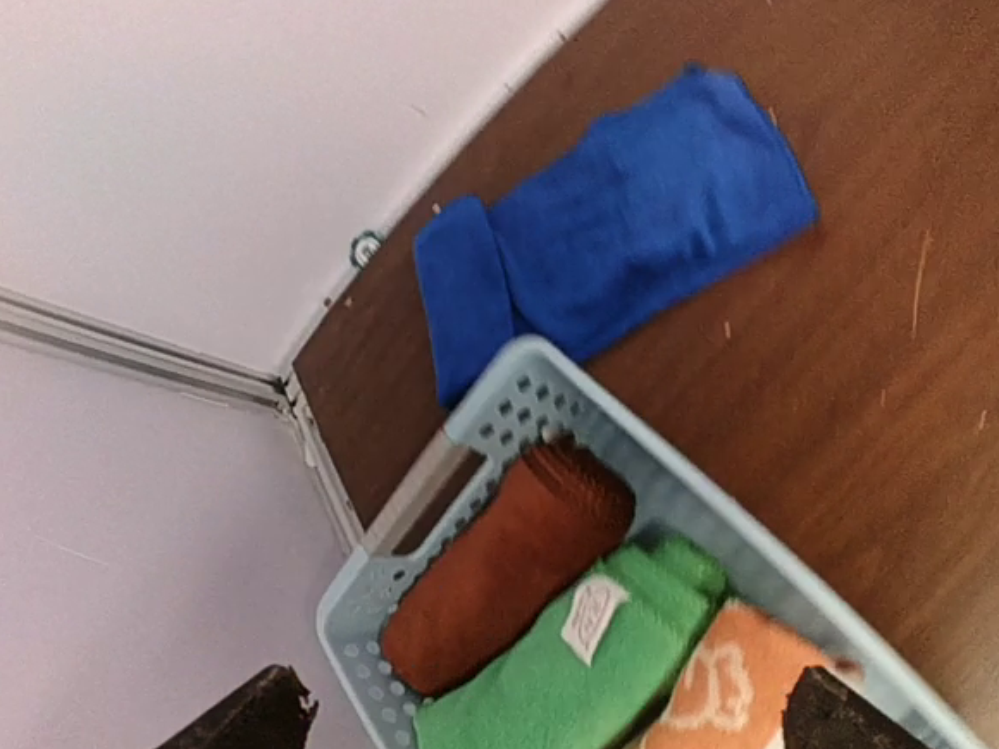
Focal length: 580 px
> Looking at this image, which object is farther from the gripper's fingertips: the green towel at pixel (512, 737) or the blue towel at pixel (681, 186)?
The blue towel
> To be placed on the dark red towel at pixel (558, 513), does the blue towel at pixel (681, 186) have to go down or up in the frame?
Down
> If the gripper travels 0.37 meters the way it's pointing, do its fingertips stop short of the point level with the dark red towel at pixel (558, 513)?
No
